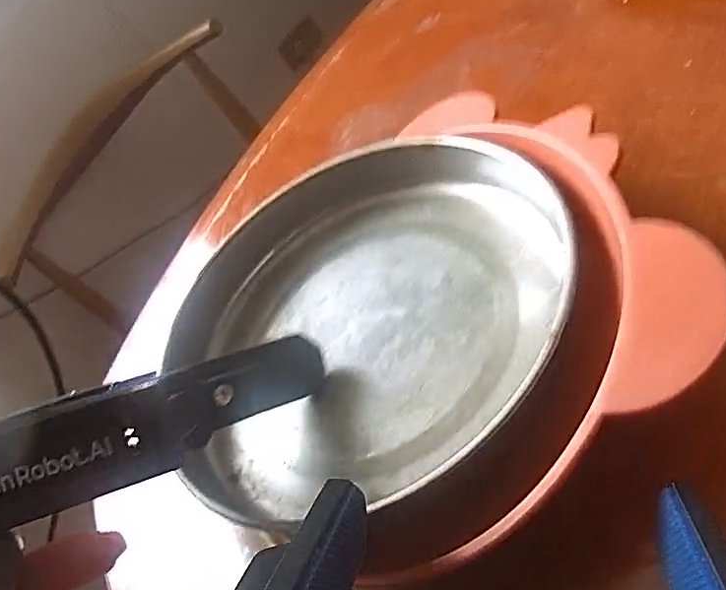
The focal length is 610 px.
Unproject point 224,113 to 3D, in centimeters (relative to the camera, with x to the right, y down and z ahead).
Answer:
(-26.2, -32.3, 105.3)

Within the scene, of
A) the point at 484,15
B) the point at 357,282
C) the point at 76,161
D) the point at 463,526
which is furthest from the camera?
the point at 76,161

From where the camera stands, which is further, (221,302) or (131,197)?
(131,197)

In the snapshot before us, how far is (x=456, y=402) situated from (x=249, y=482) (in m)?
0.067

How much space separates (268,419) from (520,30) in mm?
242

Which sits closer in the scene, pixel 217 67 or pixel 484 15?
pixel 484 15

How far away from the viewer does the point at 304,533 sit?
0.100m

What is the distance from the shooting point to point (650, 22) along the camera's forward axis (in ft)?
0.823

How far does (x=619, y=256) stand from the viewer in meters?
0.134

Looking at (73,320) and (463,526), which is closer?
(463,526)

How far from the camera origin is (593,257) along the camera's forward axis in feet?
0.462

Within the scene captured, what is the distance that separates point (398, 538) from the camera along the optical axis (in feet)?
0.436

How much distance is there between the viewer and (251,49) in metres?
1.121

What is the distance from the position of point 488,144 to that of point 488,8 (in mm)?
206

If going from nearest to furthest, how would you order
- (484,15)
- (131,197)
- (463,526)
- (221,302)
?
(463,526)
(221,302)
(484,15)
(131,197)

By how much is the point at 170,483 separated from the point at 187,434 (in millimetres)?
128

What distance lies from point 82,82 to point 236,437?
2.999 feet

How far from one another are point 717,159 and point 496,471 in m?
0.144

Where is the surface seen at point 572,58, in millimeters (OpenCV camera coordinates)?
(95, -115, 264)

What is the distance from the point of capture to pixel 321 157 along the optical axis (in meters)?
0.328

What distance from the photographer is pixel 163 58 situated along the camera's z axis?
2.801 ft

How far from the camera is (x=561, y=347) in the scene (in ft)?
0.433

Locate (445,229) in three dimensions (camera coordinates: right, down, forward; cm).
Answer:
(2.5, -2.0, 18.6)
